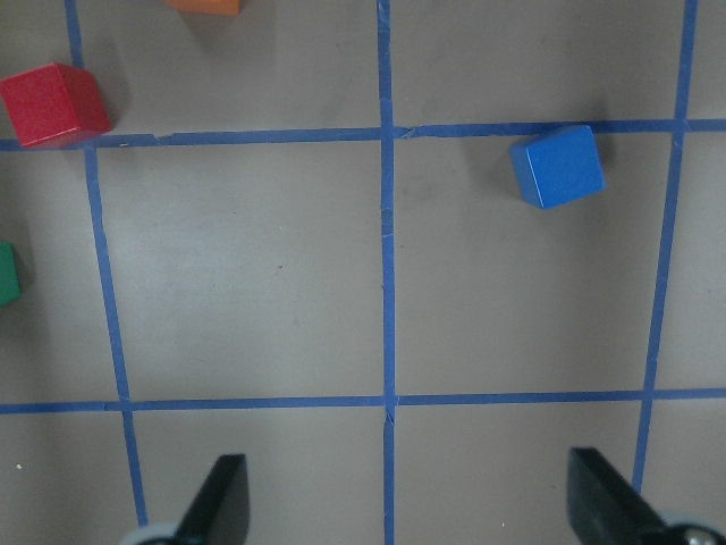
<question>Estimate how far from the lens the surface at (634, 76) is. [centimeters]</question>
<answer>approx. 41.9 cm</answer>
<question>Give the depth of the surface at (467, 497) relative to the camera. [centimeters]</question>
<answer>approx. 51.5 cm</answer>
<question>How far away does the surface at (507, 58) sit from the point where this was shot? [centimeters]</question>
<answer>approx. 41.6 cm</answer>
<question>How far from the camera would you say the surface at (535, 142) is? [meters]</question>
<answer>approx. 0.389 m</answer>
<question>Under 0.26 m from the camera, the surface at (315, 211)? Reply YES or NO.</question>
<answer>NO</answer>
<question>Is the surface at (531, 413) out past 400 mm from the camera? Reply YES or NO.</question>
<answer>YES</answer>
